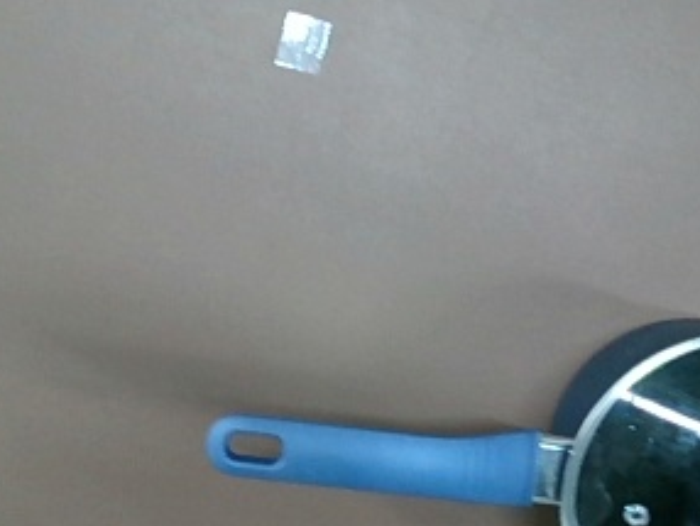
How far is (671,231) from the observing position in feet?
1.73

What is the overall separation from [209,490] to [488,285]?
19.8 cm

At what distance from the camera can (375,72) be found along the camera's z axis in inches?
20.67

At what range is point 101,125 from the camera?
20.85 inches

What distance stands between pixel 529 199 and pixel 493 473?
159mm

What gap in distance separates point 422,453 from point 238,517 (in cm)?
15.2

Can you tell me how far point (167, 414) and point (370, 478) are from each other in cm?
15.1

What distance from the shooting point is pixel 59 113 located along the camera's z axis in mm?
529

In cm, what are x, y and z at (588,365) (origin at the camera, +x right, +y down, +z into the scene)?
(13.3, 5.7, 52.4)

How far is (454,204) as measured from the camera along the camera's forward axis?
529 millimetres

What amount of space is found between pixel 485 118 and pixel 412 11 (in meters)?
0.07

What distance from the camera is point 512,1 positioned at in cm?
52.1

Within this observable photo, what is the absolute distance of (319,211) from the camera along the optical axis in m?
0.53

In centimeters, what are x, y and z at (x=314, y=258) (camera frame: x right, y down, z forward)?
(-2.0, -0.3, 53.3)

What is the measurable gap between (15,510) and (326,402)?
0.625ft

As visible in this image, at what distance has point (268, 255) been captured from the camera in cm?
53.4

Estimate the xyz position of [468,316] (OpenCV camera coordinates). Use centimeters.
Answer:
(6.7, 3.0, 53.4)

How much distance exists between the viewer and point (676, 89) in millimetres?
523
